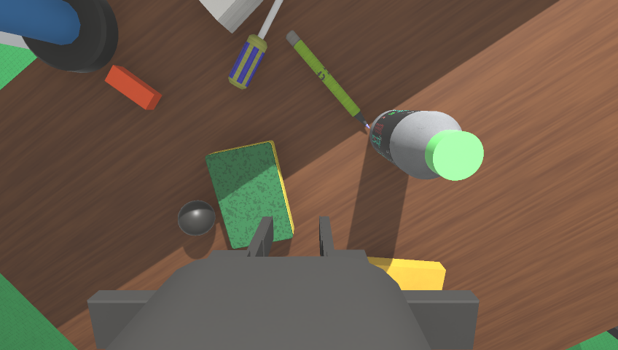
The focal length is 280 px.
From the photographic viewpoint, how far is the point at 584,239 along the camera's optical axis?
334 mm

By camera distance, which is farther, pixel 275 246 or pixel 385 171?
pixel 275 246

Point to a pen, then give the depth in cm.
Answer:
(325, 76), 28.8 cm

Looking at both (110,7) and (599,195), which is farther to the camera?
(599,195)

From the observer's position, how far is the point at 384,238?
0.34 metres

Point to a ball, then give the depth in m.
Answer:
(196, 218), 0.300 m

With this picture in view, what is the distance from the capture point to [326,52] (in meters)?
0.29

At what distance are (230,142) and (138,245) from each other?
0.589 ft

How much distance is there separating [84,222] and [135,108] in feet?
0.53

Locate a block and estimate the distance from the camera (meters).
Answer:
(412, 273), 0.331 meters

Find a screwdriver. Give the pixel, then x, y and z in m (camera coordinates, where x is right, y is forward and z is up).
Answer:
(252, 53), at (-0.055, 0.274, 0.119)

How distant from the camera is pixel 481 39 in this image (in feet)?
0.94

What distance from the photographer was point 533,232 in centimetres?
33.4

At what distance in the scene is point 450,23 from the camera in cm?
28.3

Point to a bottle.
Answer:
[426,144]

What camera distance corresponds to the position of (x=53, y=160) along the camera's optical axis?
32.8cm

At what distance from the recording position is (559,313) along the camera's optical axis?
35.9cm

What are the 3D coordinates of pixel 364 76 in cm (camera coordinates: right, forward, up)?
(5.8, 29.7, 10.5)

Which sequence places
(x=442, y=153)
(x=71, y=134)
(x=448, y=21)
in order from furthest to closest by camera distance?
(x=71, y=134) > (x=448, y=21) > (x=442, y=153)

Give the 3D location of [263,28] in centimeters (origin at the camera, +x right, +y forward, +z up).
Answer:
(-4.5, 27.6, 14.4)

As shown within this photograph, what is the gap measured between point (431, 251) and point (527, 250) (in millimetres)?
115

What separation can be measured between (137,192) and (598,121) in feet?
1.72

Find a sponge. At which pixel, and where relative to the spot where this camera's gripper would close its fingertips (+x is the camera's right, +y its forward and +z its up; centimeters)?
(250, 191), offset (-5.6, 14.1, 1.3)
